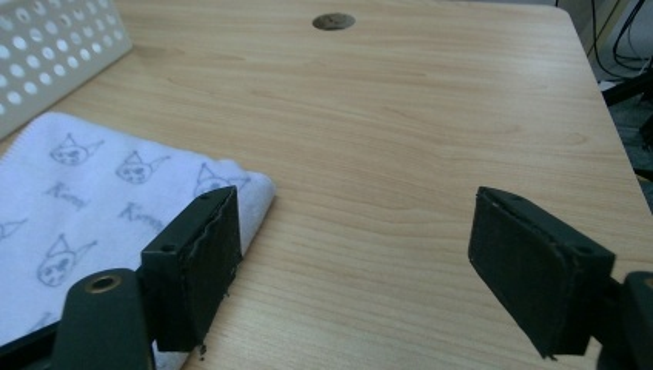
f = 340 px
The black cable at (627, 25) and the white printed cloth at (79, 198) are 1665 millimetres apart.
